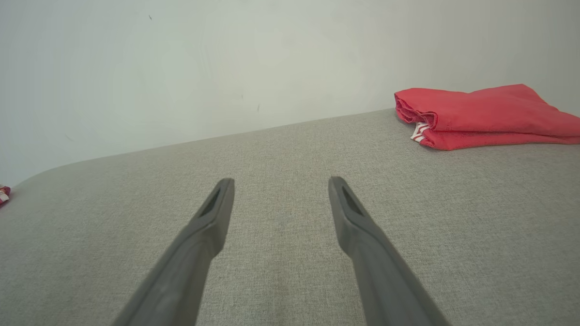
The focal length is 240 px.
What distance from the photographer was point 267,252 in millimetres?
201

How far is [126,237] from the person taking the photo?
0.25 metres

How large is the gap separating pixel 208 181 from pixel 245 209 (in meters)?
0.09

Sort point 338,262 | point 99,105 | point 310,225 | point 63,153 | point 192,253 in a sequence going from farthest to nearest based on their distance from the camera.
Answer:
point 63,153 > point 99,105 > point 310,225 > point 338,262 > point 192,253

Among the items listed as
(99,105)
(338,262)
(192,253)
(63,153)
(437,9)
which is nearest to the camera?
(192,253)

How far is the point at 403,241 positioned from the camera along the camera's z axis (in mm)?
188

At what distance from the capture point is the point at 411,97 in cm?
38.5

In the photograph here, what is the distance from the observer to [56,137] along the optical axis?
0.69m

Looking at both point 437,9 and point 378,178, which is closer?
point 378,178

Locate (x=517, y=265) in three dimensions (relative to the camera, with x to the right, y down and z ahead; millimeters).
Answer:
(162, 72, 156)

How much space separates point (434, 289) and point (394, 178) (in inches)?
4.72

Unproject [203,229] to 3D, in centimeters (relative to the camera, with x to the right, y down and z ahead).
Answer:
(-2.9, 2.2, 7.8)

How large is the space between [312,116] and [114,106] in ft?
1.73

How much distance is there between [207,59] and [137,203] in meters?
0.40

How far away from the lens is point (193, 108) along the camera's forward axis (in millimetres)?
624

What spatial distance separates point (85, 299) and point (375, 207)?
0.902 ft

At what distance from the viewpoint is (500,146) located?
27.2 centimetres

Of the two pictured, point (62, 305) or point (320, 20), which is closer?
point (62, 305)

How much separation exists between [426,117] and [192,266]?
331 millimetres

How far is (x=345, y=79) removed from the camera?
57.2 cm

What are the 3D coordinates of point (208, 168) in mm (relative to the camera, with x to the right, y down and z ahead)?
(-117, 8, 341)

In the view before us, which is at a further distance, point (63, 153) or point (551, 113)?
point (63, 153)

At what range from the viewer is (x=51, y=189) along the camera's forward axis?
39.5 centimetres
